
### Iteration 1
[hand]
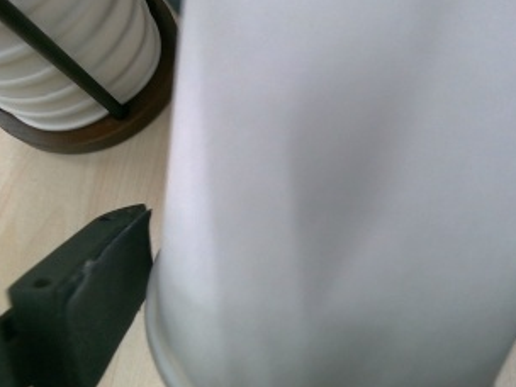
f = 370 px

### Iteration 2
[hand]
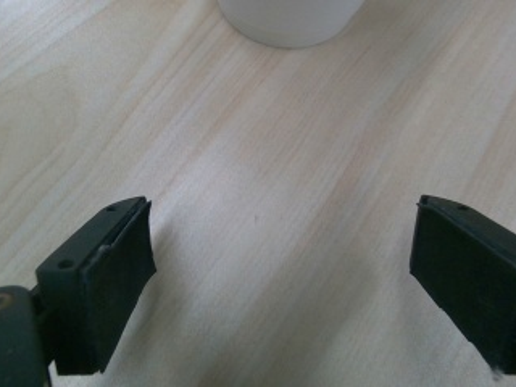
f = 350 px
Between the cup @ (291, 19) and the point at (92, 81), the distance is 8.0 centimeters.
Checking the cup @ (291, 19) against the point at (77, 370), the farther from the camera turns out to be the cup @ (291, 19).
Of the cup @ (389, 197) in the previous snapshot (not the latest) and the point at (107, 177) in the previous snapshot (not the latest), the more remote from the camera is the point at (107, 177) in the previous snapshot (not the latest).
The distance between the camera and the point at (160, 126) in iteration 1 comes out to 19.8 centimeters.
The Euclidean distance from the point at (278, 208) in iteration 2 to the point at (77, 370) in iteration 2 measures 7.7 centimeters.
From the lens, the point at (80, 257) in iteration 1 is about 6.4 centimeters away.
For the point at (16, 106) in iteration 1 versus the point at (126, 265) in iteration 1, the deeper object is the point at (16, 106) in iteration 1.
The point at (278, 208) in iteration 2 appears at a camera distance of 12.3 centimeters.
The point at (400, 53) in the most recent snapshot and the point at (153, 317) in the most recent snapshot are 14.0 centimeters apart.
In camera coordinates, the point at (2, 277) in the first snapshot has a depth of 18.0 centimeters.
